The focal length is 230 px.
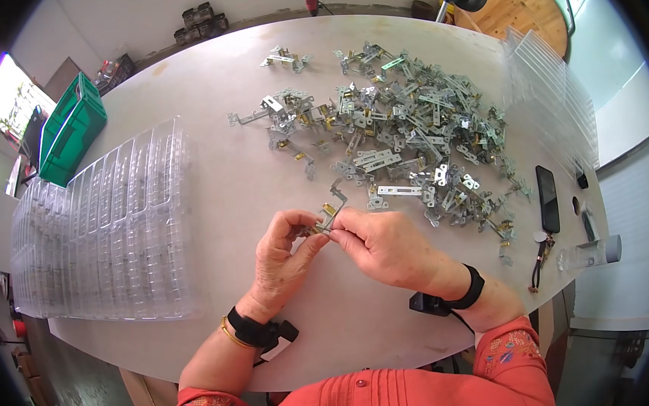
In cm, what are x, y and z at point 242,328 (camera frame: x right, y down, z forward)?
(-11.0, 16.6, 26.4)

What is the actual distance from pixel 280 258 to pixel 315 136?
231 mm

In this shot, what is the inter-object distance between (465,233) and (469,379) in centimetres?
25.5

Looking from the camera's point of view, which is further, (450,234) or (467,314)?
(450,234)

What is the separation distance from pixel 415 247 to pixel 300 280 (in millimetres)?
147

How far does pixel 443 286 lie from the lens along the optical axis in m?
0.230

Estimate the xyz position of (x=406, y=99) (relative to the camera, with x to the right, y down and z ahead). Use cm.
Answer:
(14.5, -18.4, 36.5)

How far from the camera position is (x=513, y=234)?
1.095 feet

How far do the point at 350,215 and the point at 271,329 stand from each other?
0.644 feet

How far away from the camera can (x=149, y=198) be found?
0.322 metres

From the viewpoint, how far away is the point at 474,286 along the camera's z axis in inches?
9.30

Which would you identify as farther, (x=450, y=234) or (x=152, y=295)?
(x=450, y=234)

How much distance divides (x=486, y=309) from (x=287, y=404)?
0.943ft

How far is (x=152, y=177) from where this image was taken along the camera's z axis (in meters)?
0.330

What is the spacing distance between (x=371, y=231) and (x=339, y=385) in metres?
0.200

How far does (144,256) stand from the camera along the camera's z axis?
29.8cm

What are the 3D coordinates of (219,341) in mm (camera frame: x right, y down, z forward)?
(-147, 191, 257)

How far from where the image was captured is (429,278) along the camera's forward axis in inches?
9.11

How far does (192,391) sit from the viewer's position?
211mm

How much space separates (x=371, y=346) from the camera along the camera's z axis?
318 mm
